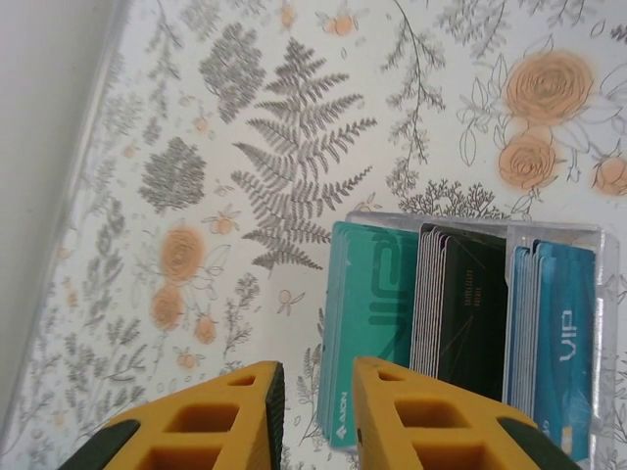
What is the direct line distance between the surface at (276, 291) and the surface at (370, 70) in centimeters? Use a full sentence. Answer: The 3D distance between the surface at (276, 291) and the surface at (370, 70) comes to 15.3 centimeters.
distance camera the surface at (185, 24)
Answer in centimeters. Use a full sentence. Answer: Relative to the camera, the surface at (185, 24) sits at a depth of 30.5 centimeters.
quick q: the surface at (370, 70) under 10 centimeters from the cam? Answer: Nope
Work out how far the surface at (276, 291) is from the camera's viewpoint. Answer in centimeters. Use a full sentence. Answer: Relative to the camera, the surface at (276, 291) sits at a depth of 25.1 centimeters.
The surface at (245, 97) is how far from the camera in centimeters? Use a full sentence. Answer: The picture puts the surface at (245, 97) at a depth of 27.5 centimeters.
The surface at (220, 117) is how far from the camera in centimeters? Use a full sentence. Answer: The surface at (220, 117) appears at a camera distance of 28.2 centimeters.
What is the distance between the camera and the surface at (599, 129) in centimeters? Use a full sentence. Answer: The distance between the lens and the surface at (599, 129) is 19.2 centimeters.
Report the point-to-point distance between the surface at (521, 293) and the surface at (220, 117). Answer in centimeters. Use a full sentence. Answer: The surface at (521, 293) and the surface at (220, 117) sit about 22.6 centimeters from each other.
